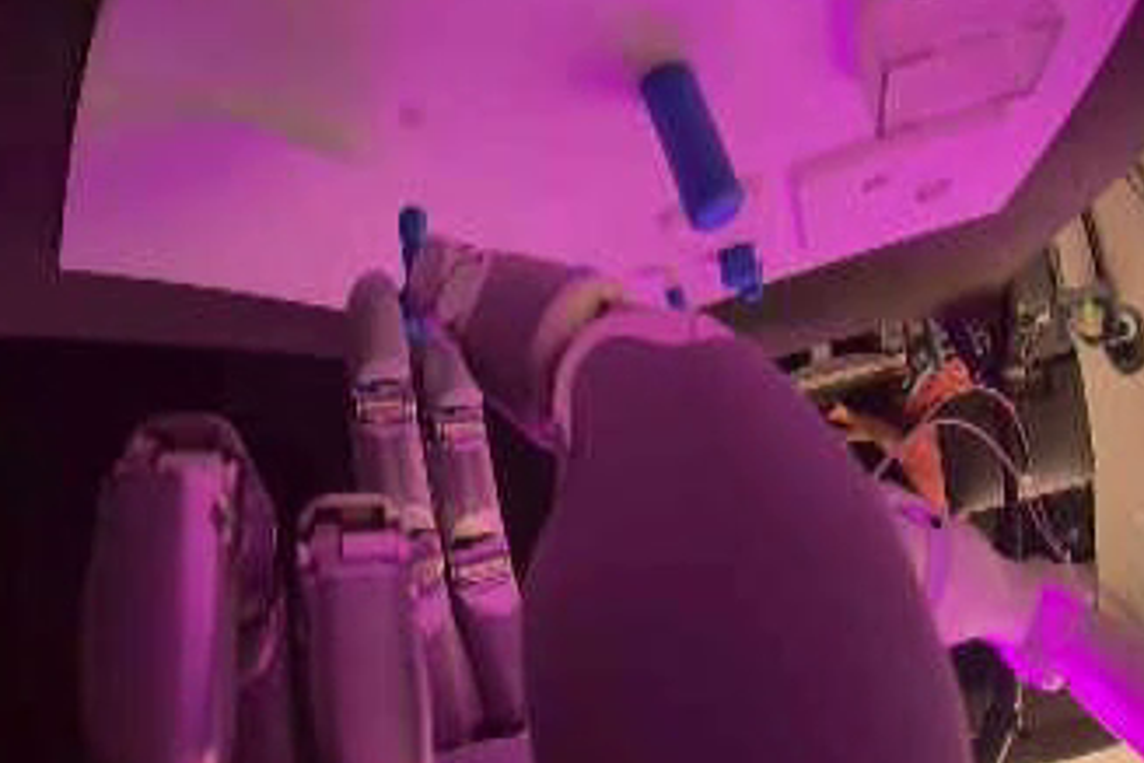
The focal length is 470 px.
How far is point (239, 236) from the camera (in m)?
0.15
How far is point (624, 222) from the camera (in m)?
0.21
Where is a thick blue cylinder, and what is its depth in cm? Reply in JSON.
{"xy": [704, 176], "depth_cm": 10.9}
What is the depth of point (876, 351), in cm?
144.1
